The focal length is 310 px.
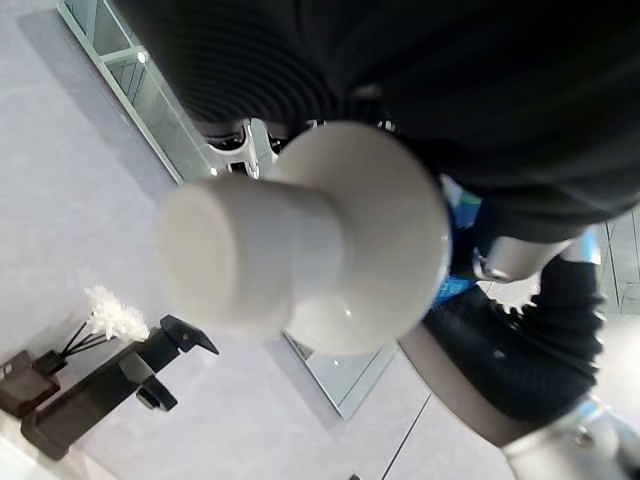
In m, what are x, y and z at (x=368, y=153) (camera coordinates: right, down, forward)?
(0.011, -0.026, 0.076)

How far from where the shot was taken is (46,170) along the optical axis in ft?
1.244

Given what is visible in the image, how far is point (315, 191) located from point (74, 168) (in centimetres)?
46.6

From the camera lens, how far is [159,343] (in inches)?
14.44

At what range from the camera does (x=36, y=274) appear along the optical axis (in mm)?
370

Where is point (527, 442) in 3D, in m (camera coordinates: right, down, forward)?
(0.084, 0.075, 0.126)

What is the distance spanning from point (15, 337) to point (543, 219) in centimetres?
50.6

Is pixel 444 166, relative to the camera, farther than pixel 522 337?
No

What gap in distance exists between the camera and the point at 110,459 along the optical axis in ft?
1.354

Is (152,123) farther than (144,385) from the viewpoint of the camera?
Yes

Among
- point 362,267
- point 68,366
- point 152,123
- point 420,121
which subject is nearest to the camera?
point 420,121

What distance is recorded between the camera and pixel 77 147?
40.2cm

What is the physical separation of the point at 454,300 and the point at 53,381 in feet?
1.235

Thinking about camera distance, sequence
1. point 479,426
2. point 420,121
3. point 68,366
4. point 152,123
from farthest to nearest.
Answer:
point 152,123
point 68,366
point 479,426
point 420,121

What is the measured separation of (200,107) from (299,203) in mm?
36

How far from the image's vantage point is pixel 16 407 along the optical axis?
27.2cm

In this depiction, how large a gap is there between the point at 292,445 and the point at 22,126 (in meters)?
0.652

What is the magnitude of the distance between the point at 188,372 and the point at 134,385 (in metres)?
0.184

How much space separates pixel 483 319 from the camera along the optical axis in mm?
150

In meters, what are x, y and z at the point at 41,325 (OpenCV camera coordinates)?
(-0.339, 0.078, 0.372)

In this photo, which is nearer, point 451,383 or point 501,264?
point 501,264

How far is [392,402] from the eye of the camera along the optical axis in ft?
2.638

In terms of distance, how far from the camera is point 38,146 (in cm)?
37.5
